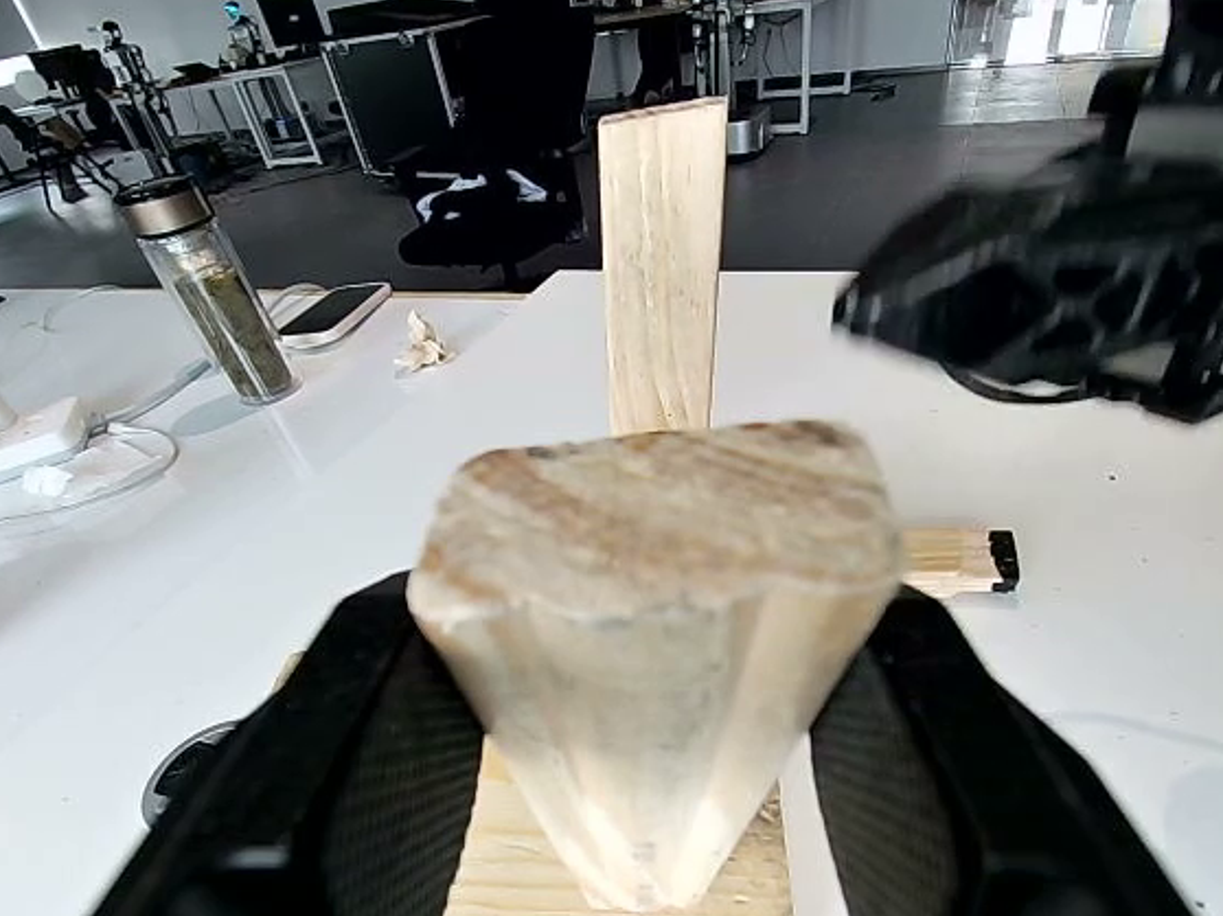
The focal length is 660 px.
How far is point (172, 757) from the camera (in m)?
0.319
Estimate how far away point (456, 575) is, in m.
0.066
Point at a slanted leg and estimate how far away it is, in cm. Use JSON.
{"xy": [658, 632], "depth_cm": 6.2}
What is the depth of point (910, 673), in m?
0.063
